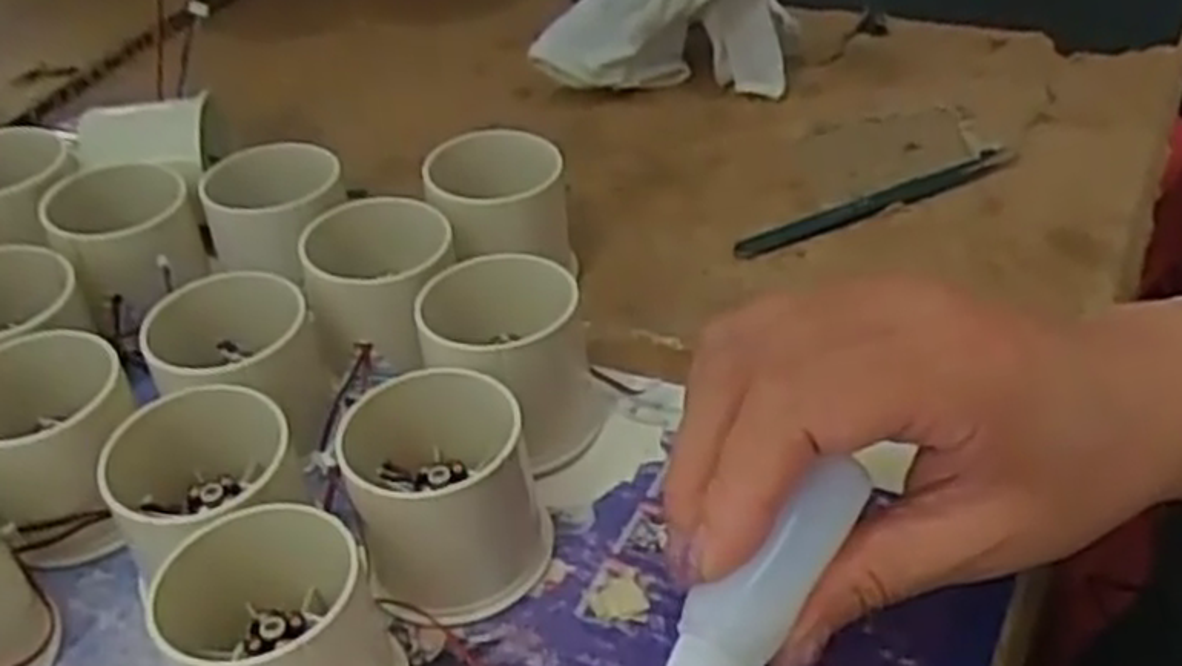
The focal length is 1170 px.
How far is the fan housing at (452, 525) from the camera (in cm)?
33.3
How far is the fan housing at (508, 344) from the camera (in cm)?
37.5
